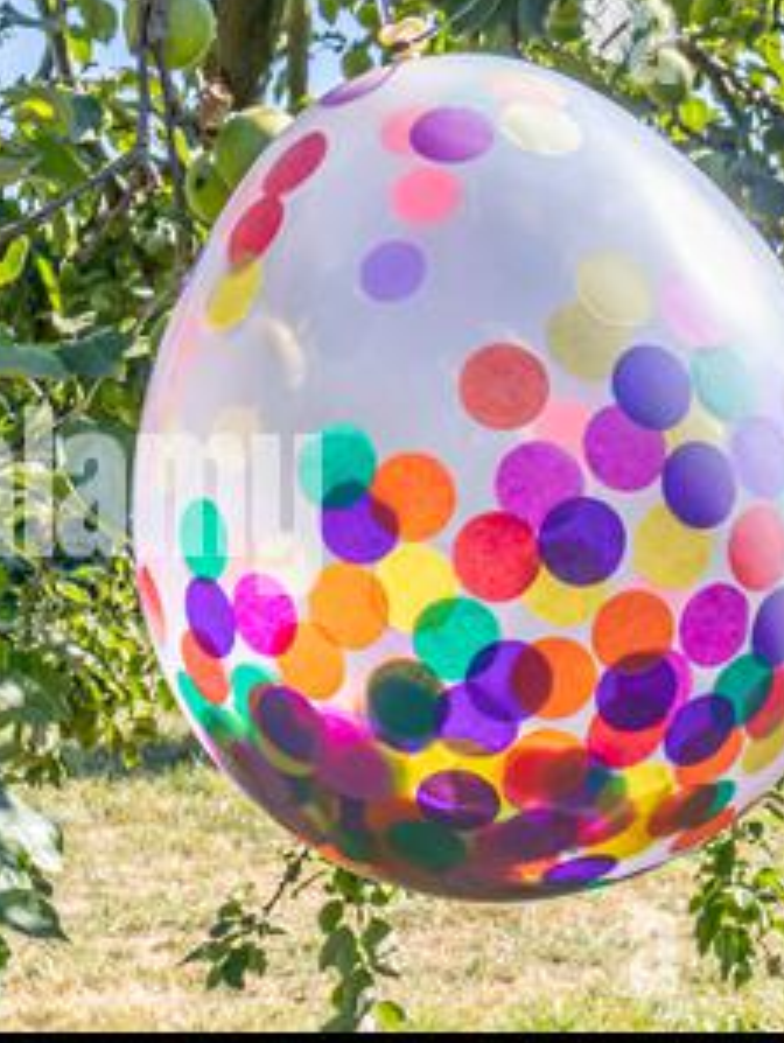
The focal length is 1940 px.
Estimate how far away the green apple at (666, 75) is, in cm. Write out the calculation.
Edges: (669, 45), (669, 107)
True span ~ 5.0 cm
Span in pixels = 107 - 45 = 62 px
Depth = focal length * true span / span in pixels = 1940 * 5.0 / 62 = 156.5 cm
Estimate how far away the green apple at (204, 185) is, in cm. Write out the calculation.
Edges: (206, 153), (206, 225)
True span ~ 4.9 cm
Span in pixels = 225 - 153 = 72 px
Depth = focal length * true span / span in pixels = 1940 * 4.9 / 72 = 132.0 cm
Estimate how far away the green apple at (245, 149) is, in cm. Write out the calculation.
Edges: (283, 109), (221, 181)
True span ~ 6.1 cm
Span in pixels = sqrt((283 - 221)**2 + (181 - 109)**2) = 95 px
Depth = focal length * true span / span in pixels = 1940 * 6.1 / 95 = 124.6 cm
